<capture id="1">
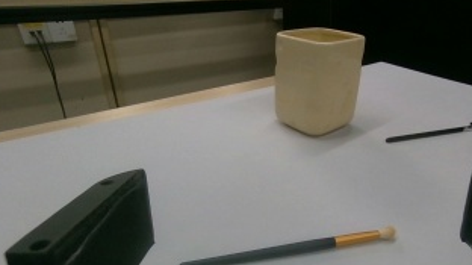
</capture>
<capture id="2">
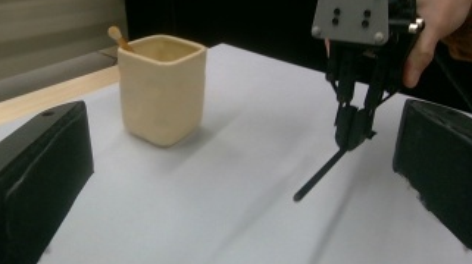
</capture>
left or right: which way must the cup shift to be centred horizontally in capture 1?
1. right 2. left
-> 2
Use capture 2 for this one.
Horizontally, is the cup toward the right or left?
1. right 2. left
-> 2
